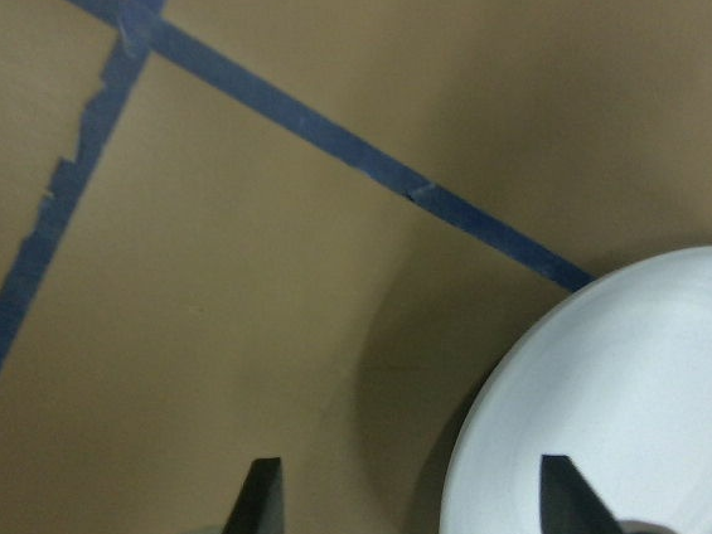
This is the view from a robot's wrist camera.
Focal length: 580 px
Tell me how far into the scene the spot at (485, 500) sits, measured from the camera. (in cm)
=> 23.5
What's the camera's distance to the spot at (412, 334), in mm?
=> 222
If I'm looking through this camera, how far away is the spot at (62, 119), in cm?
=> 17.9
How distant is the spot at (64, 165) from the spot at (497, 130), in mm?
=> 145
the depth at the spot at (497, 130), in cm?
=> 21.2
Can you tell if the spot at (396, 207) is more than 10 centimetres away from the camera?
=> Yes
